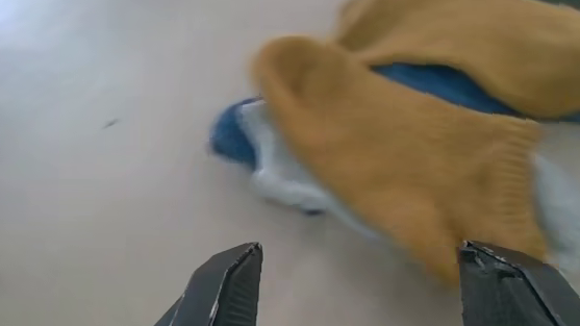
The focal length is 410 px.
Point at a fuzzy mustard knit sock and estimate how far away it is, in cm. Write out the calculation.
Position in the image: (433, 172)
Endpoints: (273, 117), (534, 218)
Apparent size = sqrt((534 - 273)**2 + (218 - 117)**2) = 280 px
Actual size ~ 13.2 cm
Distance = focal length * actual size / apparent size = 410 * 13.2 / 280 = 19.3 cm
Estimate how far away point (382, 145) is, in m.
0.209
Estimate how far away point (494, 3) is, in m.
0.255
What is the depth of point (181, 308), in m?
0.069
